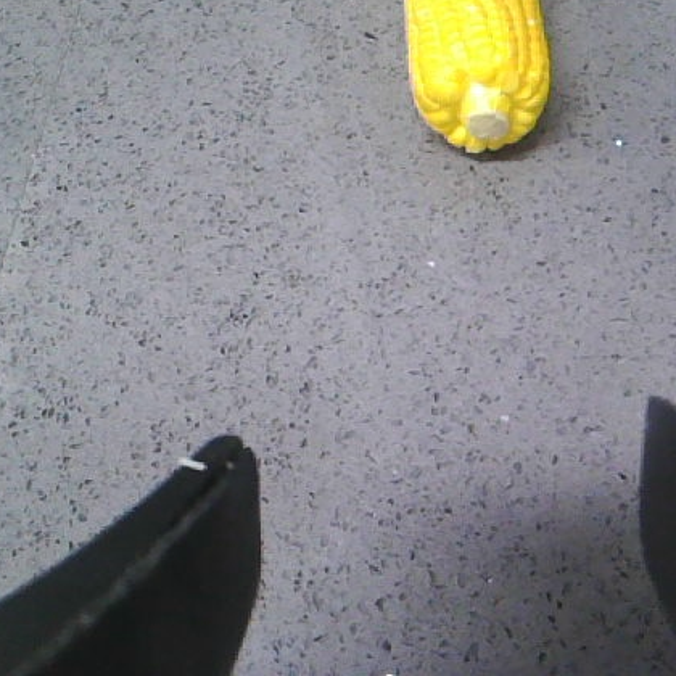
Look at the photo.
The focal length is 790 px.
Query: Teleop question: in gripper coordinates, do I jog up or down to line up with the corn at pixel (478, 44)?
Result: up
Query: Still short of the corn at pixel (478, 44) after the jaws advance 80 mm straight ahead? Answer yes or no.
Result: yes
